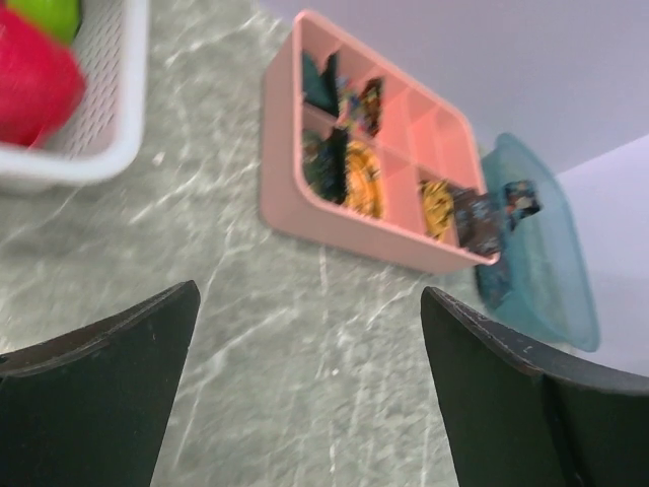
As far as I can tell, the spot at pixel (543, 66) is 0.604 m from the camera.
The distance from the camera to the spot at pixel (25, 198) minus the distance to the spot at pixel (66, 450) comes out to 0.201 m.
The camera is separated from the spot at pixel (474, 306) by 0.580 m.
The photo places the spot at pixel (387, 101) at a depth of 0.529 m.
Of the two, the spot at pixel (112, 355) and the spot at pixel (527, 304), the farther is the spot at pixel (527, 304).
Taking depth into account, the spot at pixel (387, 101) and the spot at pixel (112, 355) are 0.508 m apart.
